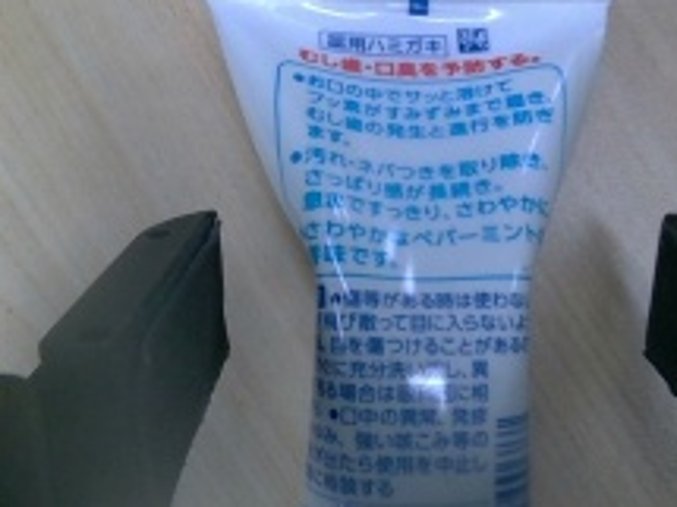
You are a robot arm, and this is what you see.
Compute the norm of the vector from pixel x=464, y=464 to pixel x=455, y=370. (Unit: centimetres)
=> 1.1
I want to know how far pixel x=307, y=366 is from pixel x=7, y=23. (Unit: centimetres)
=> 8.3
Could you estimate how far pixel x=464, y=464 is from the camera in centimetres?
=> 8.1
